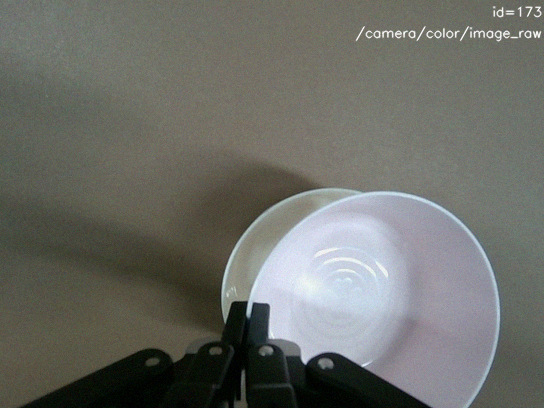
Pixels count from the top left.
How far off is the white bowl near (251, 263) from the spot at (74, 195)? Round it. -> My estimate is 11 cm.
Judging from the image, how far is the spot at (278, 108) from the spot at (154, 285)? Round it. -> I'd say 13 cm.
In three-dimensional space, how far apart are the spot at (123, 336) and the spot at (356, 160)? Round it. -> The distance is about 19 cm.
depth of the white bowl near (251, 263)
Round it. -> Roughly 22 cm from the viewpoint.
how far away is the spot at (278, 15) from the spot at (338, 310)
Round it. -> Approximately 17 cm.
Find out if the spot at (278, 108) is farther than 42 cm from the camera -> no
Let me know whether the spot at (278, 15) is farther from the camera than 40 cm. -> no
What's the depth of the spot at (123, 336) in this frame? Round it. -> I'd say 23 cm.
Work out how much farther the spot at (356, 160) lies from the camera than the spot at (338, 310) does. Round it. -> Approximately 4 cm.
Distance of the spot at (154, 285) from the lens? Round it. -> Somewhere near 22 cm.
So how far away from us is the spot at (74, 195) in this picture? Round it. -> It's 21 cm away.
